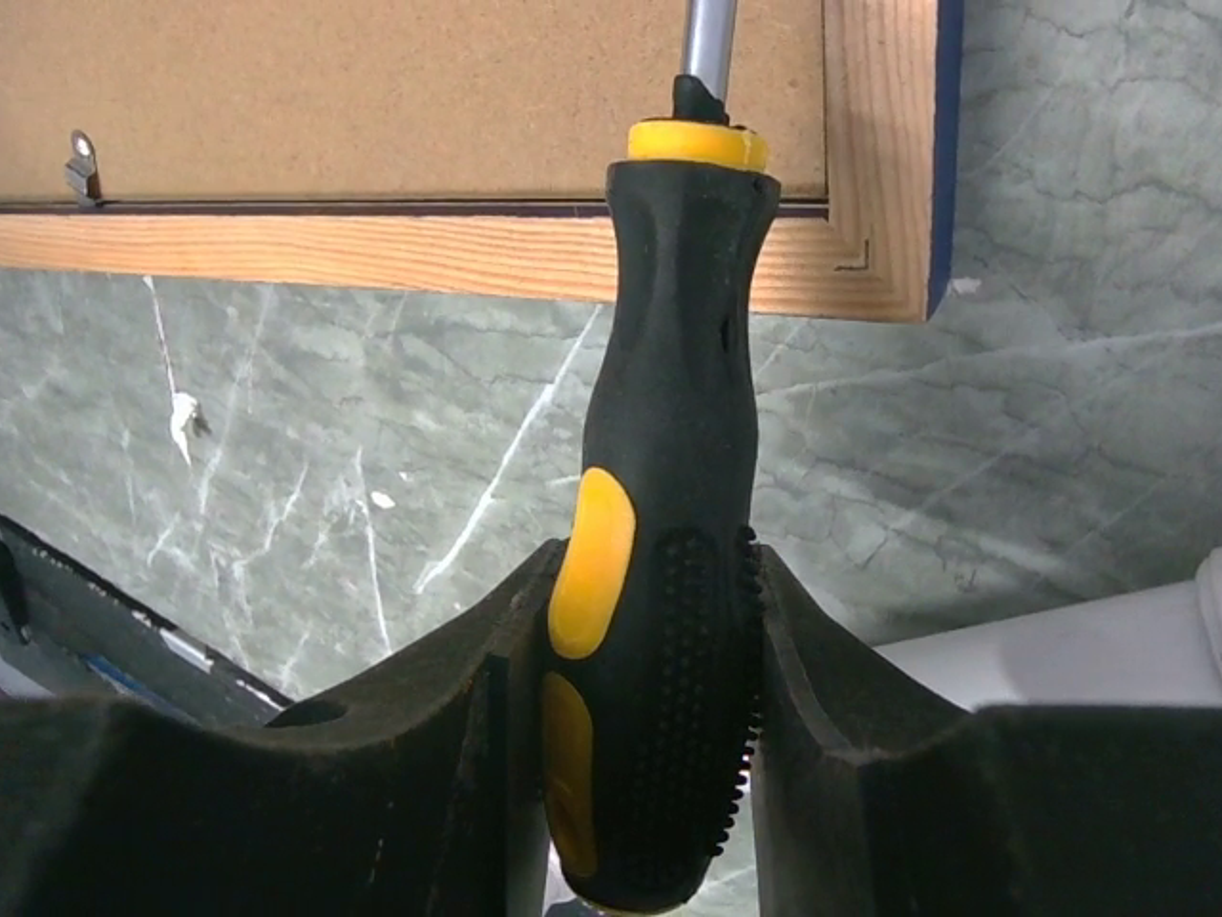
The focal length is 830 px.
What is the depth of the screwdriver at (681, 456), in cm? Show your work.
True size ≈ 2.3 cm
Opposite edges: (583, 448), (755, 463)
Size in pixels = √((755 - 583)² + (463 - 448)²) = 173 px
Depth = focal length × true size / size in pixels = 830 × 2.3 / 173 = 11.0 cm
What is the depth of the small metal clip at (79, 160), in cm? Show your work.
True size ≈ 1.8 cm
Opposite edges: (74, 130), (87, 206)
Size in pixels = √((87 - 74)² + (206 - 130)²) = 77 px
Depth = focal length × true size / size in pixels = 830 × 1.8 / 77 = 19.4 cm
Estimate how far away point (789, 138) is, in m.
0.128
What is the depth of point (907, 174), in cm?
11.3
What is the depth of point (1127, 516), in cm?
14.3
